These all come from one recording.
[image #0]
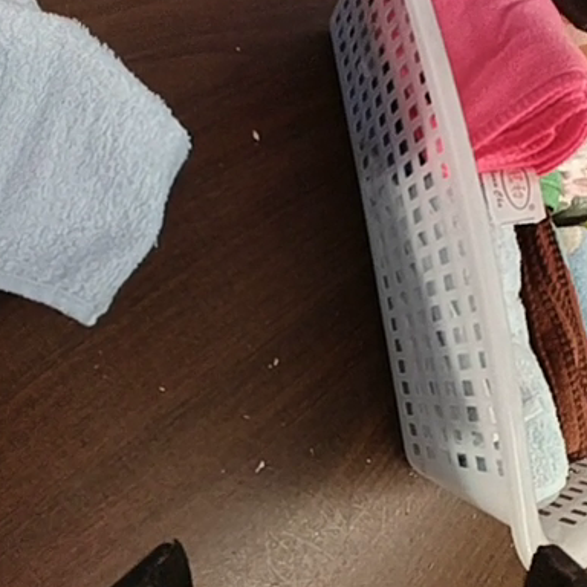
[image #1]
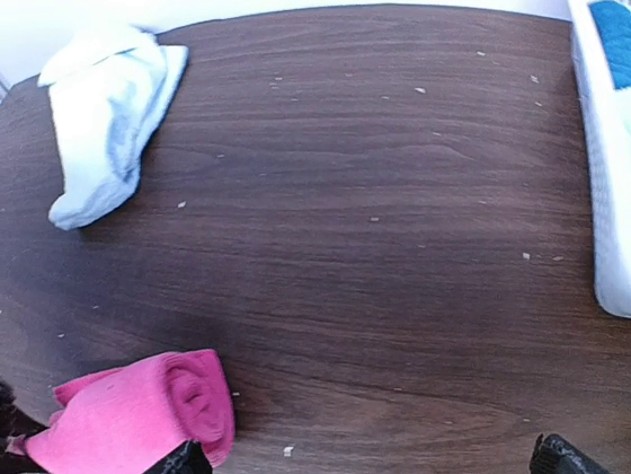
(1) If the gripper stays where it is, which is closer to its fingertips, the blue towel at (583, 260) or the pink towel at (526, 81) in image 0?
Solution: The pink towel
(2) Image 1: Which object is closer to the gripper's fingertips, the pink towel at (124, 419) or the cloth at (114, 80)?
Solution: The pink towel
